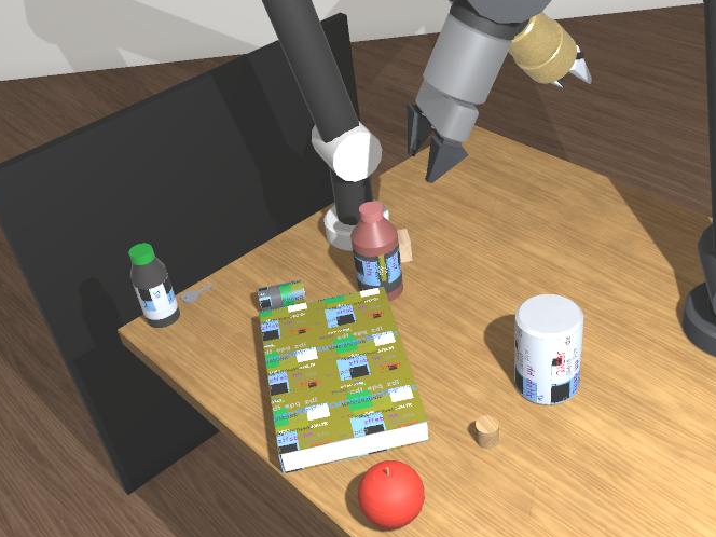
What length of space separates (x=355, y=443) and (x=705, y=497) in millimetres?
366

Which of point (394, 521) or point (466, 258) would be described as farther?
point (466, 258)

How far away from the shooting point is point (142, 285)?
110.9cm

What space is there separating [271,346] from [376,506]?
0.290 m

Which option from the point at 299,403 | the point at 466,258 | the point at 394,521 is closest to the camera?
the point at 394,521

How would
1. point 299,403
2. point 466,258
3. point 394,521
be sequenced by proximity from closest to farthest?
point 394,521, point 299,403, point 466,258

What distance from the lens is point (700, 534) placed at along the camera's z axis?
2.666ft

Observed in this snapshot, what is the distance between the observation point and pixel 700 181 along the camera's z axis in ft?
7.858

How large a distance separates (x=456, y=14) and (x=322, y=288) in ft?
1.508

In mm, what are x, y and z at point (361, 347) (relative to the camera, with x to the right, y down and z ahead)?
(5, 96, 1029)

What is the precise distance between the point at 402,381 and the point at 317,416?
10.7 centimetres

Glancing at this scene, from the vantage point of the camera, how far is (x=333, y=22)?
1618mm

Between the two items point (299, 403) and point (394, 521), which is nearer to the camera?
point (394, 521)

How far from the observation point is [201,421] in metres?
1.808

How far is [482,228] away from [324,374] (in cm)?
38.3

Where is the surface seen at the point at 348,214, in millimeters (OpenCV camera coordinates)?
(-13, -78, 1221)

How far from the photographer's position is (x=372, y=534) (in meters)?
0.858

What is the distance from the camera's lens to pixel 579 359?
0.942 m

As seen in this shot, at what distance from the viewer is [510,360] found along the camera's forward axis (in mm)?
1028

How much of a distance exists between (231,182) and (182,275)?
0.649 ft

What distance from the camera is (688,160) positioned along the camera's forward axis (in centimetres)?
248.9

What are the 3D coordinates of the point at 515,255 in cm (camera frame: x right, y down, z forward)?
(22.2, -1.9, 119.0)

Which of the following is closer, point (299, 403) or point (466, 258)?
point (299, 403)
